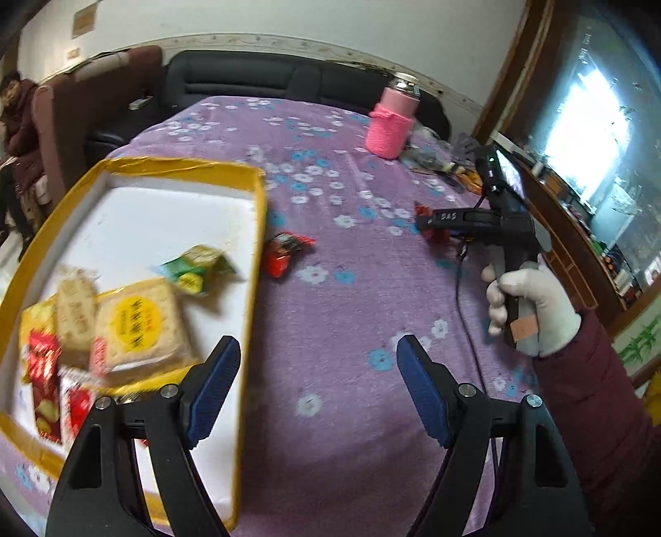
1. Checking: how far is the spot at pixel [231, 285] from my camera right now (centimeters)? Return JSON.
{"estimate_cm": 20.8}
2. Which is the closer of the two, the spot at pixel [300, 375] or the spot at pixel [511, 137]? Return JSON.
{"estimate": "spot at pixel [300, 375]"}
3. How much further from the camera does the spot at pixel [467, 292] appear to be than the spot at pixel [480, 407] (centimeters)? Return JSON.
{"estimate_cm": 22.2}
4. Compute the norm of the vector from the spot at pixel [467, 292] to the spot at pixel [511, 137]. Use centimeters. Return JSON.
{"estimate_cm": 145.4}
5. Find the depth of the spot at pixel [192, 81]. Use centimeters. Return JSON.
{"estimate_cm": 104.4}
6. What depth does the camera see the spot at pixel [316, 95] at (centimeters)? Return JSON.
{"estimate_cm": 118.1}
